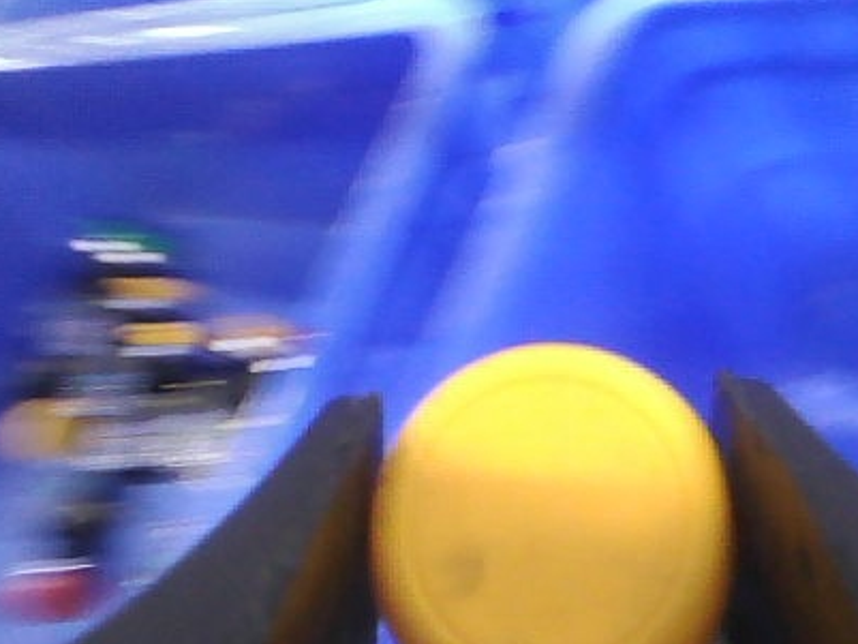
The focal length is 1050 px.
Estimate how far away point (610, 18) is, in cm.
29.1
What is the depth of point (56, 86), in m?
0.482
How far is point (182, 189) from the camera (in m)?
0.552
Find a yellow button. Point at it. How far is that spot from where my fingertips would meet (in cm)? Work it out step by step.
Where the fingertips would meet: at (555, 468), depth ≈ 11.7 cm
Yellow button: at (550, 508), depth ≈ 10.5 cm
Ahead = object depth - fingertip depth = 10.5 - 11.7 = -1.2 cm
Right of the fingertips ≈ -0.1 cm
Down from the fingertips ≈ 0.1 cm
Straight-line distance = √(ahead² + right² + down²) = √((-1.2)² + (-0.1)² + 0.1²) = 1.2 cm
